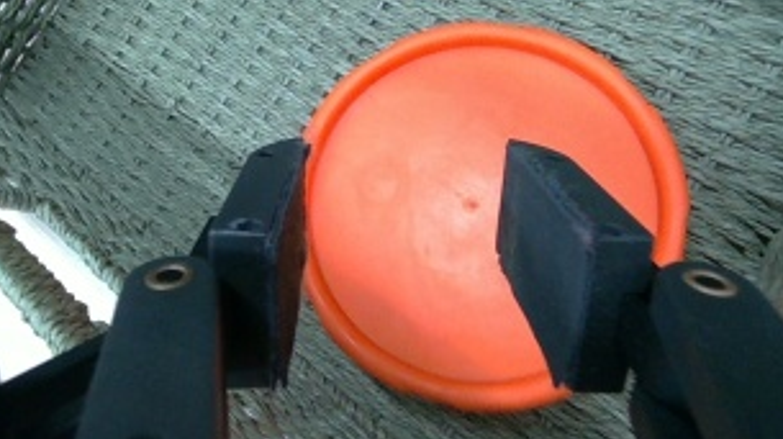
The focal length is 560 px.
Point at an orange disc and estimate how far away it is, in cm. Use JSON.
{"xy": [471, 86], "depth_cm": 23.3}
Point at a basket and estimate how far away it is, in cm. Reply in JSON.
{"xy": [68, 44], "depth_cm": 33.3}
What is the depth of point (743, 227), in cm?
20.4
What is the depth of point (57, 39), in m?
0.336
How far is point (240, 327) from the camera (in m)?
0.075
